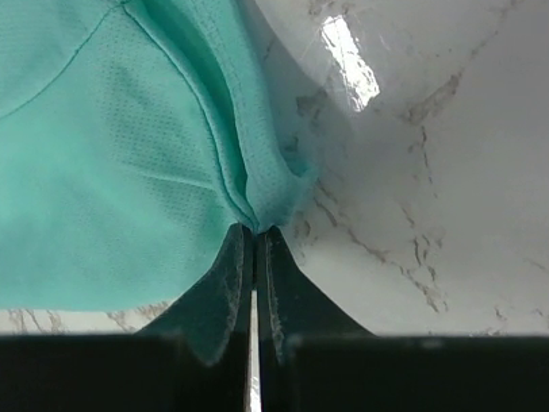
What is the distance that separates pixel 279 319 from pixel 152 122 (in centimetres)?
9.0

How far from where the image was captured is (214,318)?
0.280 feet

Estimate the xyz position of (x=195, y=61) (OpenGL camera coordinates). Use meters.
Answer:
(-0.021, 0.039, -0.140)

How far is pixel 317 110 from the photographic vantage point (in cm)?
13.1

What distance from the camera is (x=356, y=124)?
5.06 inches

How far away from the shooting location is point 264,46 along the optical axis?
0.129 meters

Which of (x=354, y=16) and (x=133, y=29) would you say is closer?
(x=354, y=16)

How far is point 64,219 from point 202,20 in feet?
0.345

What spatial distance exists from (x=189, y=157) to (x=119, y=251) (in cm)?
5.7

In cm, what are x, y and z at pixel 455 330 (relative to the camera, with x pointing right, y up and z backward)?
(4.8, -3.3, -14.5)

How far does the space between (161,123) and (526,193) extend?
9.9cm

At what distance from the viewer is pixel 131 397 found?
32mm

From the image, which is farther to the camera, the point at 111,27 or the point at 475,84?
the point at 111,27

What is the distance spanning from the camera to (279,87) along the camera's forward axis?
0.133 m

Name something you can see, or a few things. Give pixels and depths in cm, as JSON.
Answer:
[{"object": "teal t-shirt", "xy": [11, 83], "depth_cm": 17.3}]

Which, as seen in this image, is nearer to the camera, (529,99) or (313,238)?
(529,99)

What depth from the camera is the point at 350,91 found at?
0.409ft

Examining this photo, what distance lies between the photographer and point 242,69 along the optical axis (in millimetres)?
133
